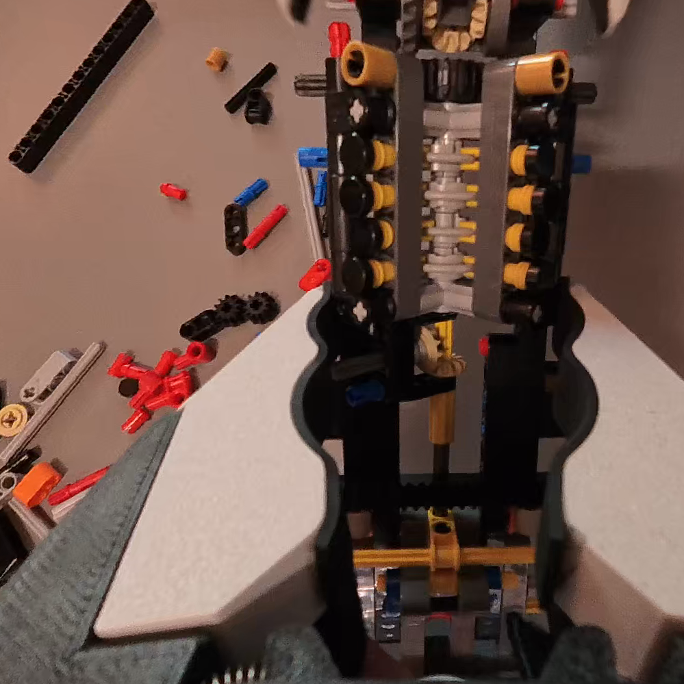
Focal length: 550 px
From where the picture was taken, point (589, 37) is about 10 inches away.
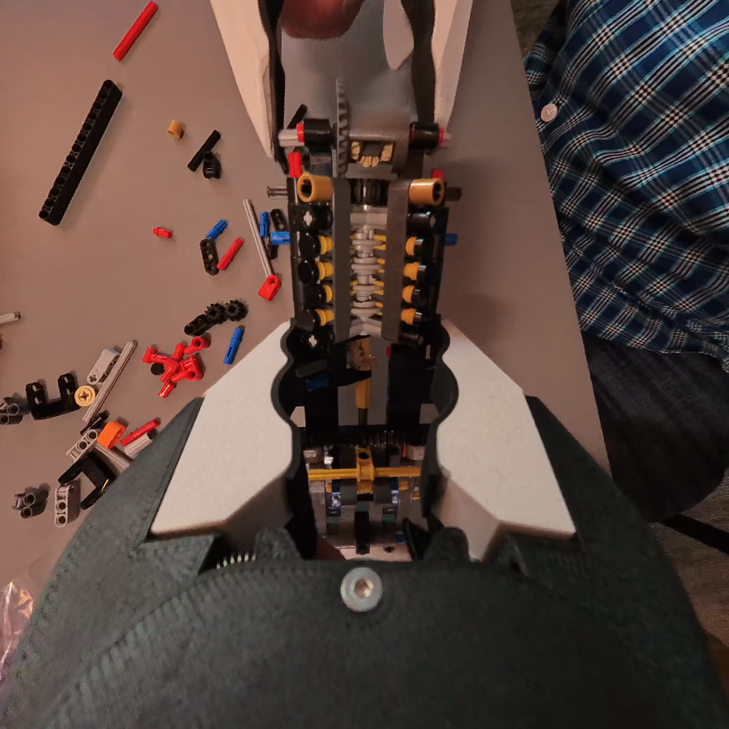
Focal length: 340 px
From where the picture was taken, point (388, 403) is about 6 inches away.
